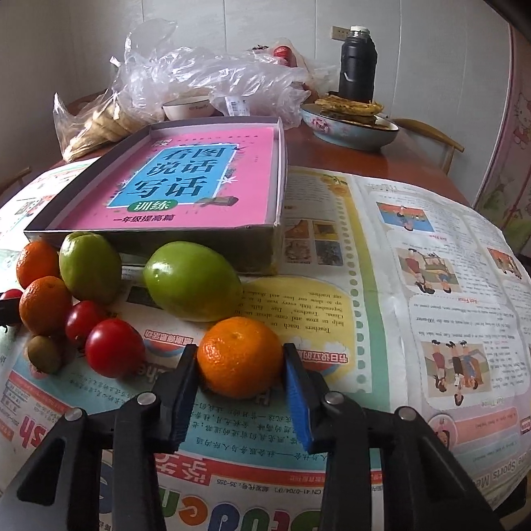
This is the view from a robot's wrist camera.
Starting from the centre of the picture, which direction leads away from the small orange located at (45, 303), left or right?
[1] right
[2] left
[1] right

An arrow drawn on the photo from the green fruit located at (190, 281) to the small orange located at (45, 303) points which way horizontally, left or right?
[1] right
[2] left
[2] left

